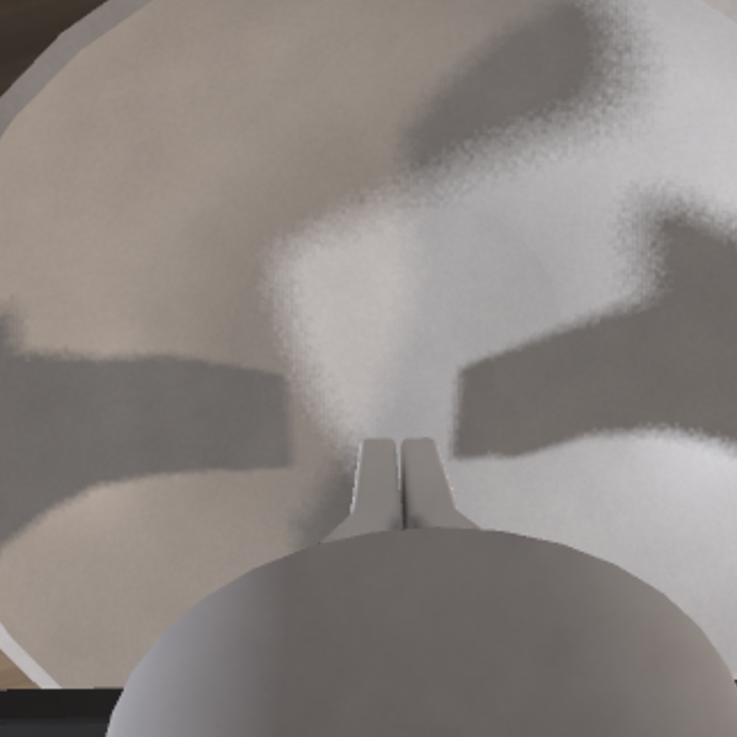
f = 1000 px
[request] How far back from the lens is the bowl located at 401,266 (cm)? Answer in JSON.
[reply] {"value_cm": 18.5}
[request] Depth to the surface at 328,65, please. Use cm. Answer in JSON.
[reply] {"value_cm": 16.0}
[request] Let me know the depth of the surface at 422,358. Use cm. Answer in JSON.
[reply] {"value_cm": 19.3}
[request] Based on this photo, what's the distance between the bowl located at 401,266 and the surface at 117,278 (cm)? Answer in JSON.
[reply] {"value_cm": 5.1}
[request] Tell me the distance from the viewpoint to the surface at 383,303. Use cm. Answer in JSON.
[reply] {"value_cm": 18.8}
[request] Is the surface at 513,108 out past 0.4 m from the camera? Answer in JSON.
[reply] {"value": false}
